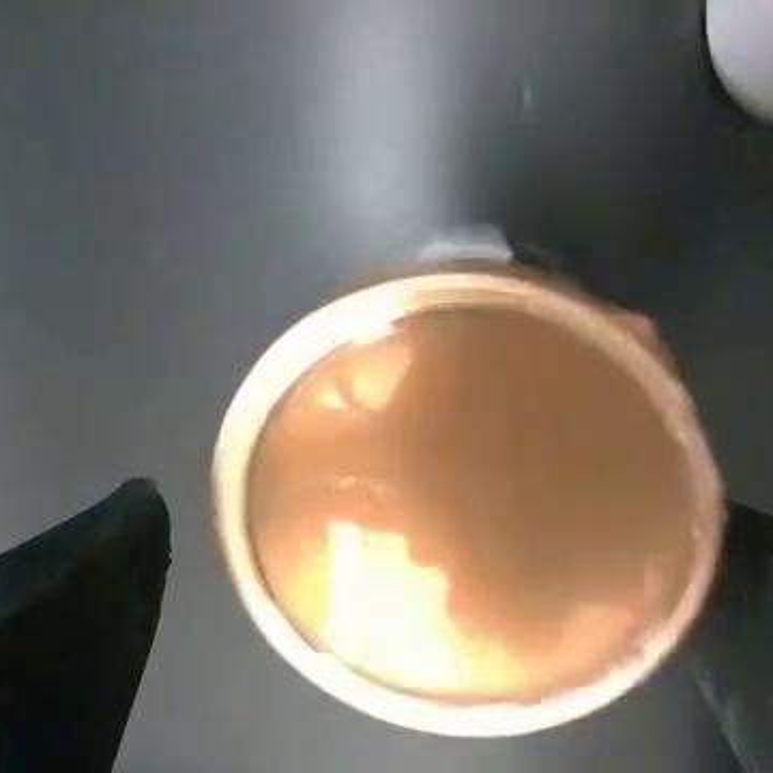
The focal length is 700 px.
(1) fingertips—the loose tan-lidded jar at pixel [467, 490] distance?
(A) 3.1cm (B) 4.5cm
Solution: (A)
